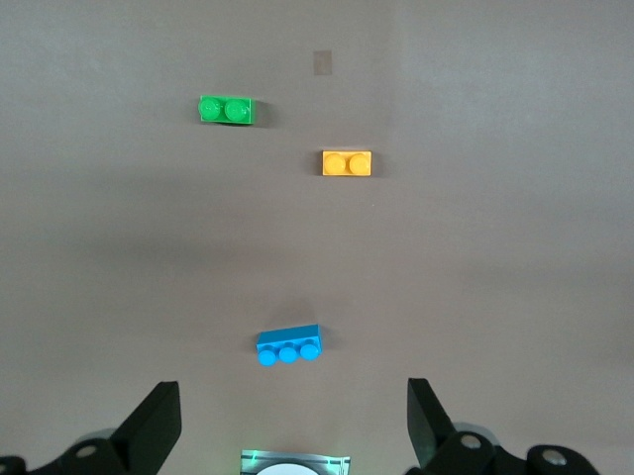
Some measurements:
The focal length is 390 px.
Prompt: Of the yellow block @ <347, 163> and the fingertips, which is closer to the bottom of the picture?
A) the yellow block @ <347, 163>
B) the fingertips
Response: B)

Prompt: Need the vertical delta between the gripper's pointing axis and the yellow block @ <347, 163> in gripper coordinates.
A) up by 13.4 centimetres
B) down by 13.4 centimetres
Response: A)

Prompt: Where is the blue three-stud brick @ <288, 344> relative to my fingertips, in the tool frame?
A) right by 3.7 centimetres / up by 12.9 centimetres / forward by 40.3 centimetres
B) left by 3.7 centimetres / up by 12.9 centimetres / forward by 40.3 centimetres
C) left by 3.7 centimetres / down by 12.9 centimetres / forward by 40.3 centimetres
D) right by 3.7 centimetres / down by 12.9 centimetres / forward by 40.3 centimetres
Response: C)

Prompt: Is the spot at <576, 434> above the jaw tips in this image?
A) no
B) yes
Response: A)

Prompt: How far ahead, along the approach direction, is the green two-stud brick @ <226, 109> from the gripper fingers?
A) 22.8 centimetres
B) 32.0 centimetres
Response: B)

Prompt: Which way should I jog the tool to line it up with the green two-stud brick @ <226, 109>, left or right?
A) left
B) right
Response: A)

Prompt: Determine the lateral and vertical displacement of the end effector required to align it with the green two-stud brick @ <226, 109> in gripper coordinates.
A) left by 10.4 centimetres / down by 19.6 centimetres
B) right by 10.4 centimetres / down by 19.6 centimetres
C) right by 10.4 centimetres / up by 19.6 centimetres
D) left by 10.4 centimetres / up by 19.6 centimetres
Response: D)

